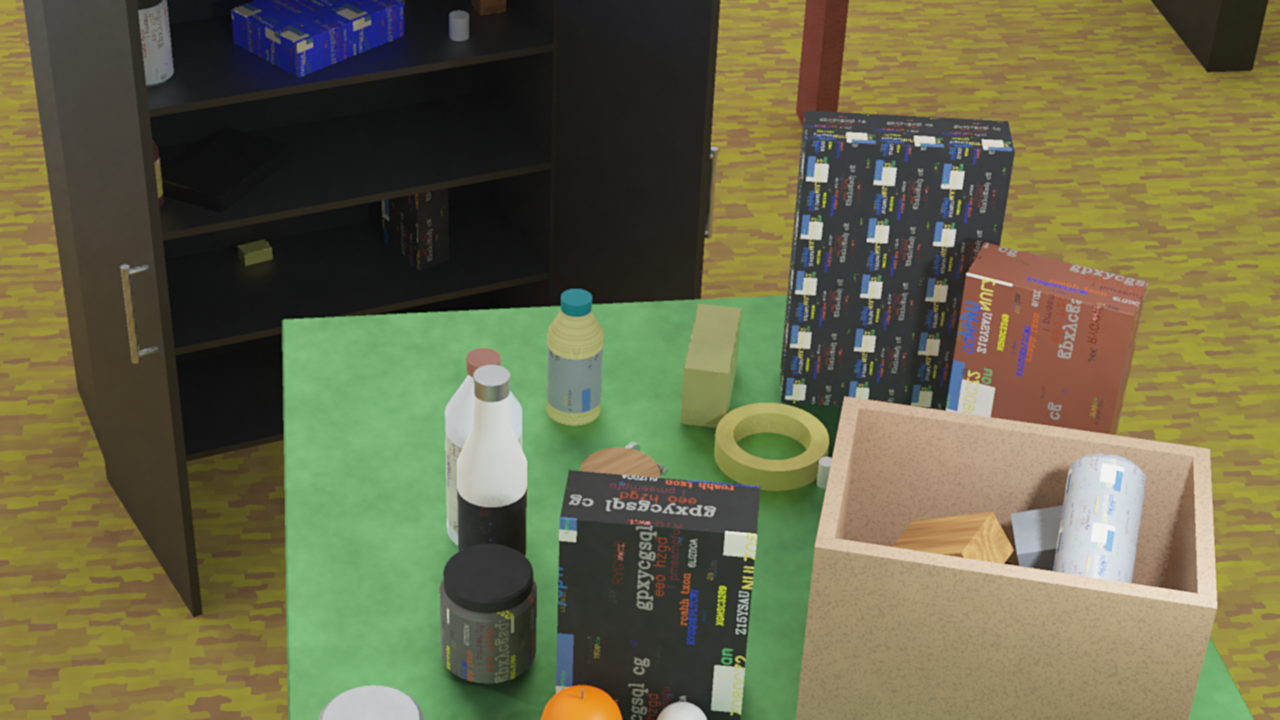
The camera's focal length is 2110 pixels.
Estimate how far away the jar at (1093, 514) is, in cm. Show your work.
Actual size ≈ 5.9 cm
Edges: (1063, 510), (1139, 522)
Size in pixels = √((1139 − 1063)² + (522 − 510)²) = 77 px
Distance from the camera = focal length × actual size ÷ size in pixels = 2110 × 5.9 ÷ 77 = 161.7 cm
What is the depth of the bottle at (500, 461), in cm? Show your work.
Actual size ≈ 5.7 cm
Edges: (457, 461), (525, 461)
Size in pixels = 525 − 457 = 68 px
Distance from the camera = focal length × actual size ÷ size in pixels = 2110 × 5.7 ÷ 68 = 176.9 cm
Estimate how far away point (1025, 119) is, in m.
4.379
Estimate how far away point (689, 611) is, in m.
1.678
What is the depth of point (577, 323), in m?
2.029
